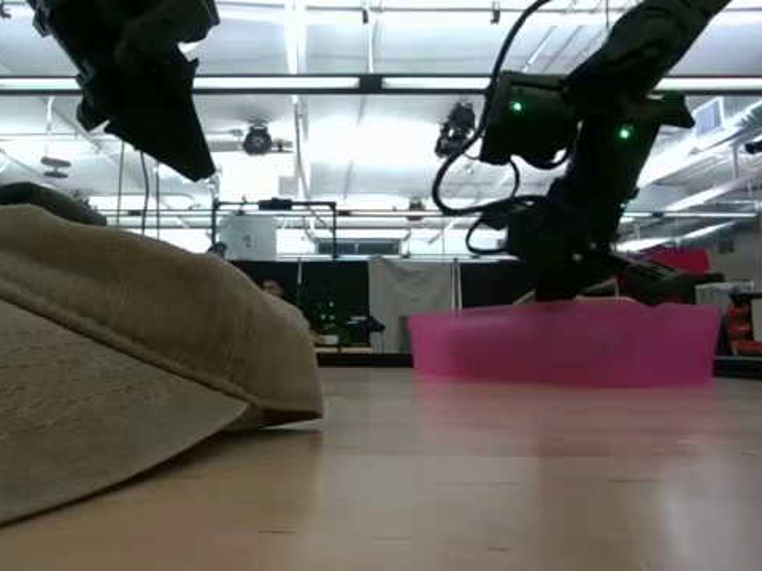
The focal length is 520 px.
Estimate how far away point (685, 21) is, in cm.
39.8
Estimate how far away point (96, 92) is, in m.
0.403
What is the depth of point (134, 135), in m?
0.382
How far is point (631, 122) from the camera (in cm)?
39.6
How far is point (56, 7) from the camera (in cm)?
32.0
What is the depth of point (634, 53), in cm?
39.6
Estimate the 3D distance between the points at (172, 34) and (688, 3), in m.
0.398
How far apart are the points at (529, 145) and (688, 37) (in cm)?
13.5
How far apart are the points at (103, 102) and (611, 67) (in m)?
0.386
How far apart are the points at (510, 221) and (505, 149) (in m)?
0.062
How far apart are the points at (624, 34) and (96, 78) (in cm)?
39.3
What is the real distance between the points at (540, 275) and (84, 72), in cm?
42.4
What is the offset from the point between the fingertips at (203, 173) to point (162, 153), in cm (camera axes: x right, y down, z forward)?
-3.0, -1.5, -0.4
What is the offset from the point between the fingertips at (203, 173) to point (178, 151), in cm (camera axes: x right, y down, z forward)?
-1.1, -0.8, -3.3
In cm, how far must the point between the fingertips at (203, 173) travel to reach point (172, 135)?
4.5
